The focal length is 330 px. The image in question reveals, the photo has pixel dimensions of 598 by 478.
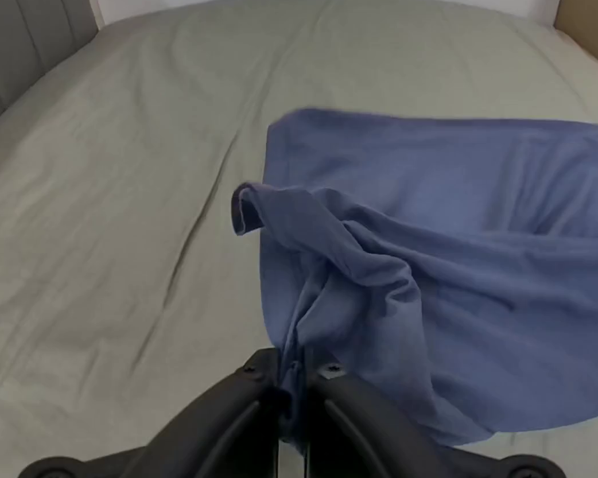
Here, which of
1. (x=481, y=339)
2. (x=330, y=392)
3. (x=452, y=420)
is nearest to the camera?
(x=330, y=392)

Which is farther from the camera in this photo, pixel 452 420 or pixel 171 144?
pixel 171 144

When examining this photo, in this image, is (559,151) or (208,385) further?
(559,151)

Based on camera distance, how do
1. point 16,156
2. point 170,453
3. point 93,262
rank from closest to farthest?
point 170,453 < point 93,262 < point 16,156

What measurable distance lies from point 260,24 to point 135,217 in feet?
1.631

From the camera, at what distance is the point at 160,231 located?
9.64 inches

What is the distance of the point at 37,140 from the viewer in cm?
35.2

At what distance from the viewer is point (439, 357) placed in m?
0.171

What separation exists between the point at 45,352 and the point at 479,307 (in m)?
0.301

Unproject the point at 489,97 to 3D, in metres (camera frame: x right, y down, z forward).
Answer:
(0.253, -0.182, 0.357)

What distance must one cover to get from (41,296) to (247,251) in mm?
178

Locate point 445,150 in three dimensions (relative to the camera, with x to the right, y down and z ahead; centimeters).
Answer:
(13.5, -8.0, 27.4)

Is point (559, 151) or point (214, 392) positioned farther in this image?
point (559, 151)

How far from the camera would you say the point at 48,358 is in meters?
0.180

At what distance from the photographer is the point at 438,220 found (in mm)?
223

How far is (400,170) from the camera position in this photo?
258 millimetres

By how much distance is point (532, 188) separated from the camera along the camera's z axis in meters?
0.240

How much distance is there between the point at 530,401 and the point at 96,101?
0.589m

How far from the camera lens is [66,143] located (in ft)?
1.099

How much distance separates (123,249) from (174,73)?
0.320 m

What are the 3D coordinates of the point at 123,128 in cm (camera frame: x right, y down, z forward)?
(-21.1, -13.0, 34.0)

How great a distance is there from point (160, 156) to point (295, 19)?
1.502 ft

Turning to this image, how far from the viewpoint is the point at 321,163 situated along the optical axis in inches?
10.73
